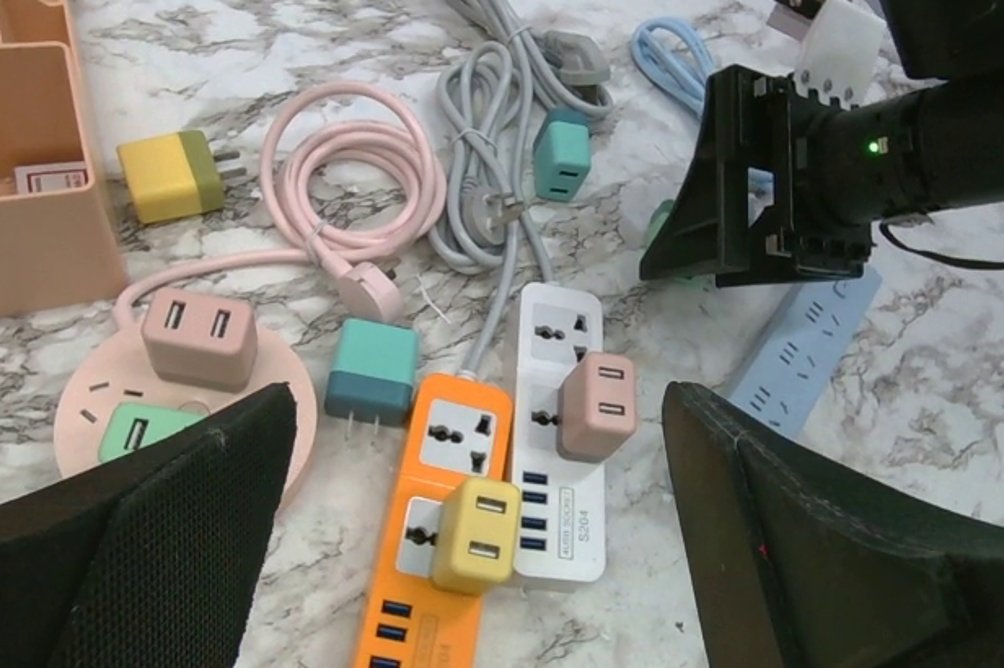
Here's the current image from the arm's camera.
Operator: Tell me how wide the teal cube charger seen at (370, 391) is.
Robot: 40 mm
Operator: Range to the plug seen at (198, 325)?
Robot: 286 mm
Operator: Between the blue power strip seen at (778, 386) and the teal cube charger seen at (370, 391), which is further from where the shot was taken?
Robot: The blue power strip
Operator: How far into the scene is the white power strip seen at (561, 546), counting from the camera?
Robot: 331 mm
